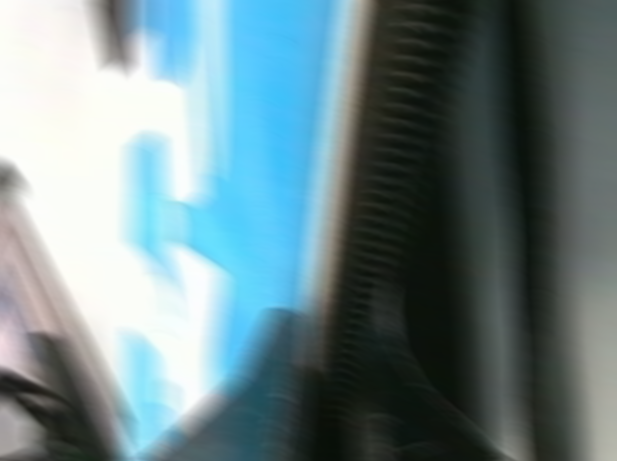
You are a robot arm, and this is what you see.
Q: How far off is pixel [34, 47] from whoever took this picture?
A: 17.3 inches.
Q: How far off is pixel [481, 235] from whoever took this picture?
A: 6.9 inches.
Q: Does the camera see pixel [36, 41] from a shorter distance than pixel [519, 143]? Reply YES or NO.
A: NO.
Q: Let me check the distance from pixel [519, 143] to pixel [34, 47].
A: 13.5 inches.
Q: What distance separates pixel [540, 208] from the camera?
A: 6.3 inches.
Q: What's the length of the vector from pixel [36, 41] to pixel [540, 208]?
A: 13.5 inches.
